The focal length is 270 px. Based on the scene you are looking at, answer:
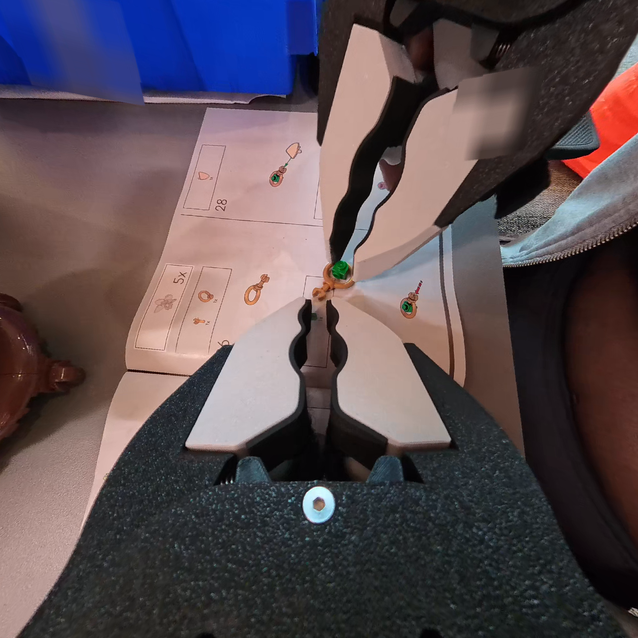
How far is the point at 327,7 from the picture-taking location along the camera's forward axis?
0.324 ft

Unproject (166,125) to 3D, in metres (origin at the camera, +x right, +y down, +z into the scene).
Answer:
(-0.112, -0.143, 0.197)

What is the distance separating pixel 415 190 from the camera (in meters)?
0.101

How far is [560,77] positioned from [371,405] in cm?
9.7

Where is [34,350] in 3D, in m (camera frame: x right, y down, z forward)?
(-0.137, 0.015, 0.128)

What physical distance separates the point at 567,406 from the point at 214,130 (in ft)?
0.994

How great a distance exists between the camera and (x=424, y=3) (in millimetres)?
81

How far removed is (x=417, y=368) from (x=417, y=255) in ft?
0.326

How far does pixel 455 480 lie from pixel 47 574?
0.182m

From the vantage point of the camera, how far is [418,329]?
0.149 m

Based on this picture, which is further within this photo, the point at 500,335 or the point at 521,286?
the point at 521,286

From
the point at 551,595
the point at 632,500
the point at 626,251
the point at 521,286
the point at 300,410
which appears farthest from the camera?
the point at 521,286

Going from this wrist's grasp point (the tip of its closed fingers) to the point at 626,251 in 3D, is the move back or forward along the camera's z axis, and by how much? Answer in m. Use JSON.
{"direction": "forward", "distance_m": 0.019}

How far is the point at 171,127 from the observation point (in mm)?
196

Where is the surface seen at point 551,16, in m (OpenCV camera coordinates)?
(0.056, -0.073, 0.065)

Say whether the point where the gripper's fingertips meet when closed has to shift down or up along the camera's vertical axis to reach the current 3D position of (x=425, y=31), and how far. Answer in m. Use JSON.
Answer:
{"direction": "up", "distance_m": 0.095}

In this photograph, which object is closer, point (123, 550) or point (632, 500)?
point (123, 550)

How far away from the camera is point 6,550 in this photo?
12.3 cm

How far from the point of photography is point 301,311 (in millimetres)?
114

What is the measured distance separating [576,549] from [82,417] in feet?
1.041

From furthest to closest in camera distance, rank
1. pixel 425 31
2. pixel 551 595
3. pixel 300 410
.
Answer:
pixel 425 31, pixel 300 410, pixel 551 595

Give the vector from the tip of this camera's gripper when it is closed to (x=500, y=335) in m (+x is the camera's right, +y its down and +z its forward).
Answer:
(0.100, 0.018, 0.003)

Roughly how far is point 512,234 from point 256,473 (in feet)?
3.899

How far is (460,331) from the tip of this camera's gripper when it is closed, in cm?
7.9

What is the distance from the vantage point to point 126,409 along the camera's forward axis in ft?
0.456

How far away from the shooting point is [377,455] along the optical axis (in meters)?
0.067

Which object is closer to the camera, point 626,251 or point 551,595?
point 551,595
